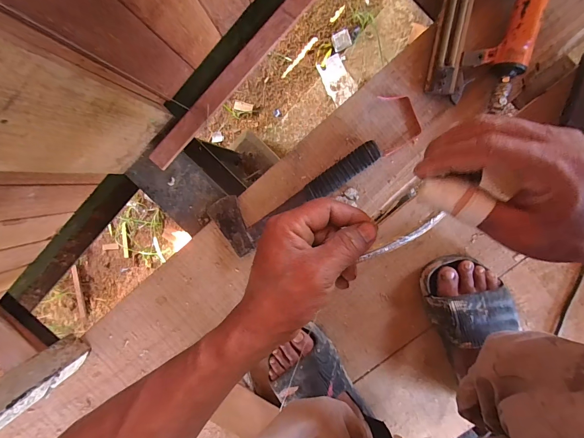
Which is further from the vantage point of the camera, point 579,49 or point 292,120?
point 292,120

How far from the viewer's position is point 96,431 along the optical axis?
0.716 feet

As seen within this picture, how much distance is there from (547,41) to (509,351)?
450 mm

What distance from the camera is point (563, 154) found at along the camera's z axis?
0.564ft

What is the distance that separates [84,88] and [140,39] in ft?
0.288

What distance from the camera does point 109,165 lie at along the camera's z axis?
1.554 ft

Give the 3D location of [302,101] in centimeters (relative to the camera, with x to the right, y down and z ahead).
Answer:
(4.6, -51.2, 132.6)

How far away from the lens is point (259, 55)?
47.9 centimetres

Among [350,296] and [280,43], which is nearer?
[350,296]

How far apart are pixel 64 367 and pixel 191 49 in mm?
548

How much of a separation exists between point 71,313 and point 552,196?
195.5 cm

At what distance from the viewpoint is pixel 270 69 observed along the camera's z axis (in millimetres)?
1338

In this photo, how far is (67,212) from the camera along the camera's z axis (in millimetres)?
514

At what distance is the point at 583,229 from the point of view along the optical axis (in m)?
0.183

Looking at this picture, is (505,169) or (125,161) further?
(125,161)

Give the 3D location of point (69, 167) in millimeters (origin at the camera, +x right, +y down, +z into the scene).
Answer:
(-299, -69, 408)

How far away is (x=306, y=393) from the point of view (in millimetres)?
480

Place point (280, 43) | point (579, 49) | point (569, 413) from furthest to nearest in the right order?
1. point (280, 43)
2. point (579, 49)
3. point (569, 413)

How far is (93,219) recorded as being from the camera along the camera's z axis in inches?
30.71

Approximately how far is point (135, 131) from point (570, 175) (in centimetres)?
49.8

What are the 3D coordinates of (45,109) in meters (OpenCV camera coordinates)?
(-0.250, -0.111, 0.308)

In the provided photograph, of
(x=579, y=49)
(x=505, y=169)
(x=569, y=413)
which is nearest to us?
(x=505, y=169)

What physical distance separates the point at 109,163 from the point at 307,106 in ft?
3.290
